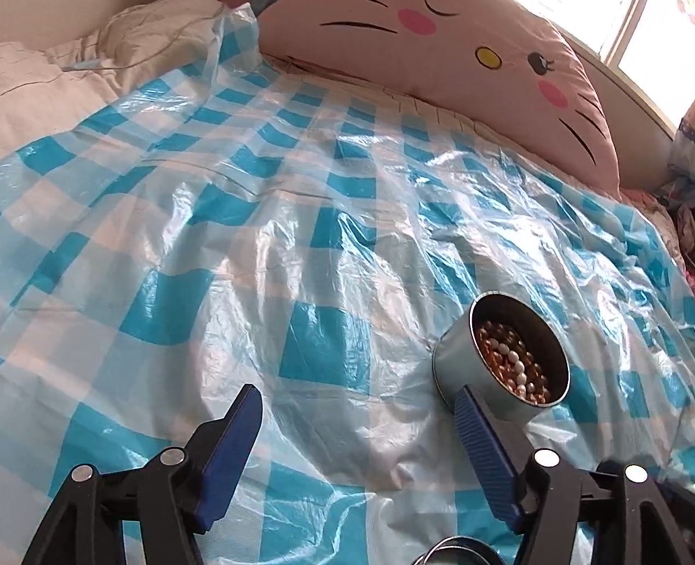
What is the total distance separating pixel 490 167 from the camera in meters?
0.603

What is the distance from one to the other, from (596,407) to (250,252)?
318 millimetres

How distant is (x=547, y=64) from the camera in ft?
2.102

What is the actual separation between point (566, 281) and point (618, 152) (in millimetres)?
1088

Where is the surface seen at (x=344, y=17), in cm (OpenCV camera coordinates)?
(-1.1, -62.3, 61.1)

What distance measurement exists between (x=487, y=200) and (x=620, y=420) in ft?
1.182

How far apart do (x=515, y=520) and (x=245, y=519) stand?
0.104 m

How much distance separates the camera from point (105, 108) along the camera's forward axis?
28.6cm

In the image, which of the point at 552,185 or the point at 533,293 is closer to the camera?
the point at 533,293

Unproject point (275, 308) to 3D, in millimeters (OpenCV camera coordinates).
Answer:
(-46, 16, 211)

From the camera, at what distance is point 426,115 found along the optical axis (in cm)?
70.5

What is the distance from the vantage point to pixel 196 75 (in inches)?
16.87

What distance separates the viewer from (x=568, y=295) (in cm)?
31.8

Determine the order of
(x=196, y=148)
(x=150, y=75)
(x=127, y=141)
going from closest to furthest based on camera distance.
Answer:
(x=127, y=141), (x=196, y=148), (x=150, y=75)

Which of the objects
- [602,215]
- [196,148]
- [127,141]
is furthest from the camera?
[602,215]

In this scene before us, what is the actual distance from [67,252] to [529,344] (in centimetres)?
35.9

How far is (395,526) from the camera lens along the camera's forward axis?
140 millimetres

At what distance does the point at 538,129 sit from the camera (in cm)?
70.0

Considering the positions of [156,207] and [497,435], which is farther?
[156,207]

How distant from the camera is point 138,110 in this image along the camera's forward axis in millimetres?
319

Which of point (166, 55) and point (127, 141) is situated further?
point (166, 55)

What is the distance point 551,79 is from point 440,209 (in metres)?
0.672

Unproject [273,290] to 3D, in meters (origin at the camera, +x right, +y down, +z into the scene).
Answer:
(-0.049, 0.005, 0.219)
